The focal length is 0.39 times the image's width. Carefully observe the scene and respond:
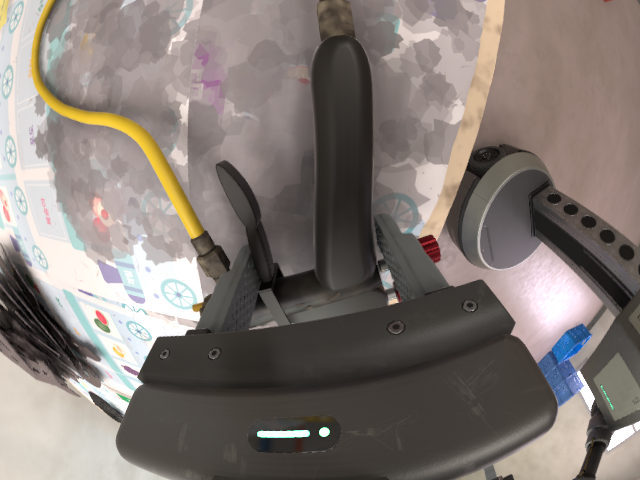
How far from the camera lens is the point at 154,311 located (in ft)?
0.752

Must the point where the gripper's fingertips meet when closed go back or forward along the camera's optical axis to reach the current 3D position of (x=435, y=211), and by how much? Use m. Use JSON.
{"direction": "forward", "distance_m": 0.025}

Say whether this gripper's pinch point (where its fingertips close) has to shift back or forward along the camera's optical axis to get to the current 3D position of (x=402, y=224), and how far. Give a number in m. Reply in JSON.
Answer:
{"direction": "forward", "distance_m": 0.031}

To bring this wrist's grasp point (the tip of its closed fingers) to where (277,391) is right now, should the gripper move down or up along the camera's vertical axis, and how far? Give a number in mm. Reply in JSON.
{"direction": "down", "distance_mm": 32}

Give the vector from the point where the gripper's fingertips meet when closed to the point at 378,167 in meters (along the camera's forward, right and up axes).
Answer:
(0.007, 0.042, 0.051)

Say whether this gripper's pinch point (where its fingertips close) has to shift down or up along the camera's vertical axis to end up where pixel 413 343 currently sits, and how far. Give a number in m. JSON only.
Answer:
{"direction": "down", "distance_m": 0.022}

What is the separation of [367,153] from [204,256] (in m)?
0.106

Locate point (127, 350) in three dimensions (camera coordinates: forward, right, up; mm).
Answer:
(281, -307, -176)

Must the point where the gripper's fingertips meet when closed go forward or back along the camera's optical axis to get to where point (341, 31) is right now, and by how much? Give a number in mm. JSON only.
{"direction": "back", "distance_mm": 71}

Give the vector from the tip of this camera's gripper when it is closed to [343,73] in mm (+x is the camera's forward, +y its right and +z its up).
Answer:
(-65, 12, 72)

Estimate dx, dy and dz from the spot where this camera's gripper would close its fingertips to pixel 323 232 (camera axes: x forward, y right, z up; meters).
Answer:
(-0.029, 0.004, 0.006)

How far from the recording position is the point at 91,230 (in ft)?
0.566

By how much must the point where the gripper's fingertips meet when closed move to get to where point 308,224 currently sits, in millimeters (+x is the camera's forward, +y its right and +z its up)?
(28, -6, 13)

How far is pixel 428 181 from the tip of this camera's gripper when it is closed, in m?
0.094

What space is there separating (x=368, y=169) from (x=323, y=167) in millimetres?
21

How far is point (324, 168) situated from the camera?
0.109 m

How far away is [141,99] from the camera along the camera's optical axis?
4.82 inches

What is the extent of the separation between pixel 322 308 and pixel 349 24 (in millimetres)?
156

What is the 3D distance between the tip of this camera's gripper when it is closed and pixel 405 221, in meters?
0.076

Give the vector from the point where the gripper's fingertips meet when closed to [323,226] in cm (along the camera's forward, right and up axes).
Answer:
(-3.0, 0.4, 0.9)
